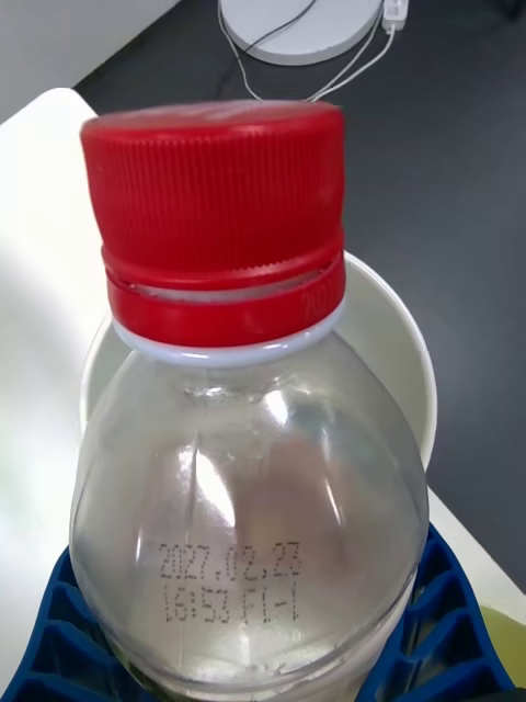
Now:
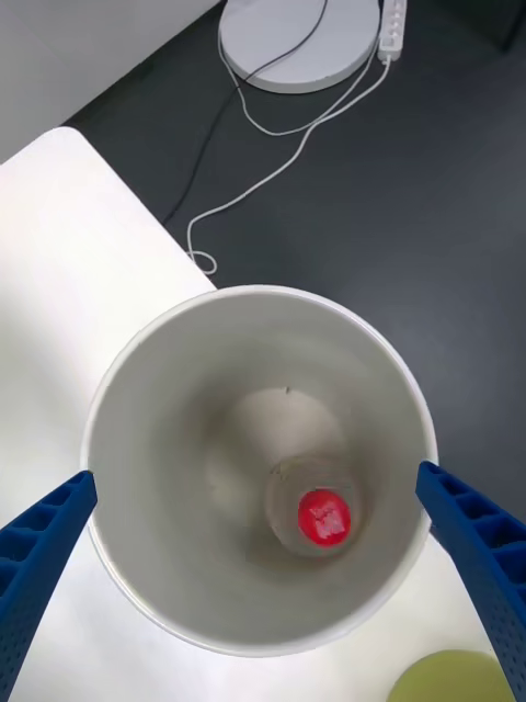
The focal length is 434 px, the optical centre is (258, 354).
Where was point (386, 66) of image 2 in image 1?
[390, 35]
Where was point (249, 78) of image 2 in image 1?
[249, 49]
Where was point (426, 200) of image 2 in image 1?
[429, 174]
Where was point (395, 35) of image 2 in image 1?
[399, 4]
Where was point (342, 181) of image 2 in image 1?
[344, 155]
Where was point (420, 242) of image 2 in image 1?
[421, 217]
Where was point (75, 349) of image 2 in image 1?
[75, 308]
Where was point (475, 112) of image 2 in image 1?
[479, 84]
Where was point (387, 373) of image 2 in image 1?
[386, 309]
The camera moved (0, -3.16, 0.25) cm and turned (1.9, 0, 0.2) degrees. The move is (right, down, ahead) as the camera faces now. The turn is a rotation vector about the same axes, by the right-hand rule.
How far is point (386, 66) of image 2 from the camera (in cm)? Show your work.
Same point in image 1: (390, 35)
Lens distortion: too large to triangulate
Depth ≈ 150.5 cm
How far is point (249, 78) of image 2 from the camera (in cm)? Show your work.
Same point in image 1: (249, 49)
Lens distortion: too large to triangulate
Depth ≈ 153.2 cm
